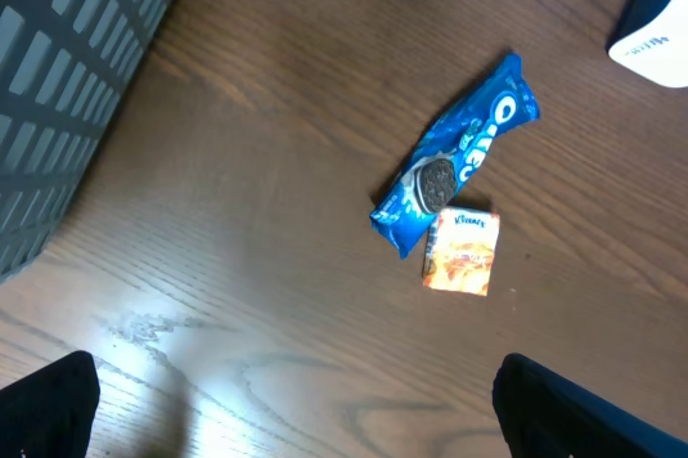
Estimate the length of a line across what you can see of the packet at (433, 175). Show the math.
Actual size ≈ 17.7 cm
Edge pixels: (380, 231), (523, 81)
Apparent size = √((523 - 380)² + (231 - 81)²) = 207 px
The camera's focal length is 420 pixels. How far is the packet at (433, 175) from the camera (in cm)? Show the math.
Depth = focal length · actual size / apparent size = 420 · 17.7 / 207 = 35.9 cm
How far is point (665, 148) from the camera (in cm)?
40.6
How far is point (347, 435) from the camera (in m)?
0.393
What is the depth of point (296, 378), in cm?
38.3
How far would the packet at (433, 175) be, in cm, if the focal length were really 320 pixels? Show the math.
Depth = focal length · actual size / apparent size = 320 · 17.7 / 207 = 27.4 cm
